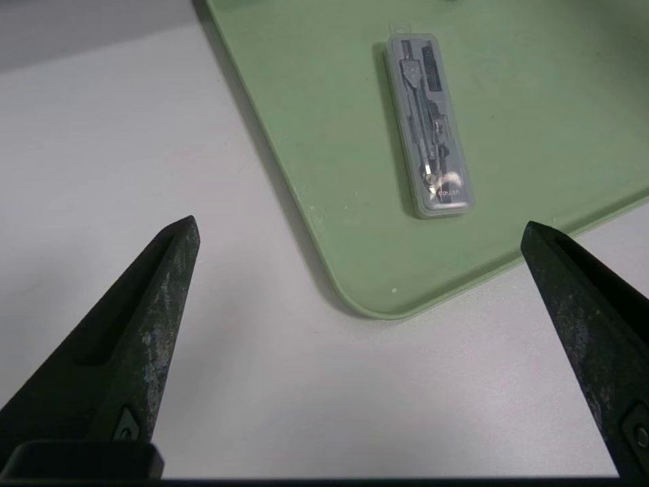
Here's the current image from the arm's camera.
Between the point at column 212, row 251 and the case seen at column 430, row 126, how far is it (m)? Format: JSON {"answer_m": 0.154}
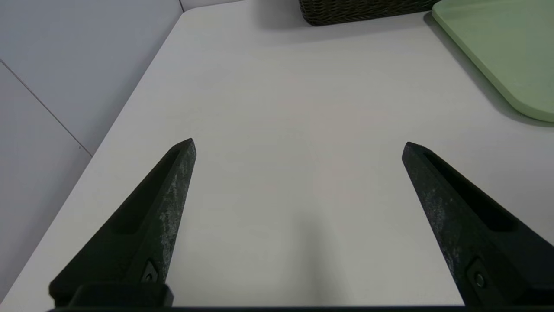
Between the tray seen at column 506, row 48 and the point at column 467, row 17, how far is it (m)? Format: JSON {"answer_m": 0.092}
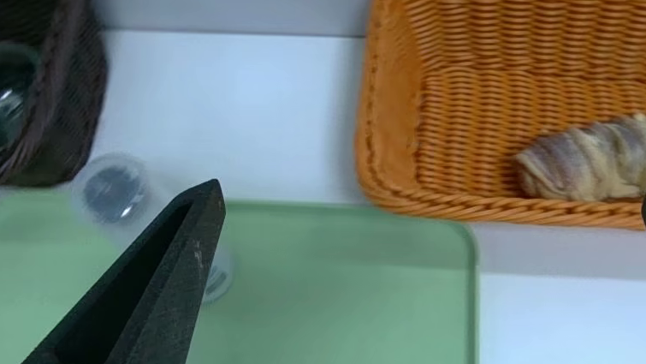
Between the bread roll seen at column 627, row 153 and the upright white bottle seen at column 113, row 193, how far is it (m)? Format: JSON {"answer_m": 0.315}
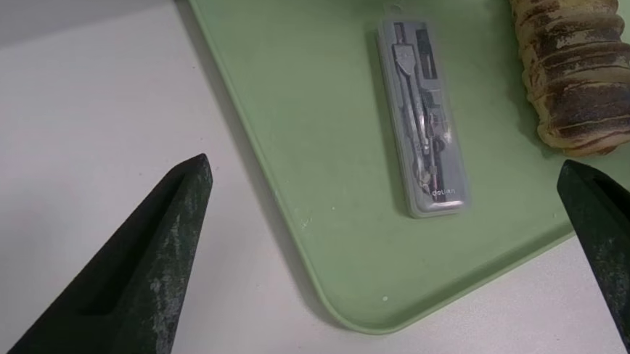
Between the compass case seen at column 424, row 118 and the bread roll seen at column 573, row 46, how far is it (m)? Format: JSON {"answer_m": 0.101}
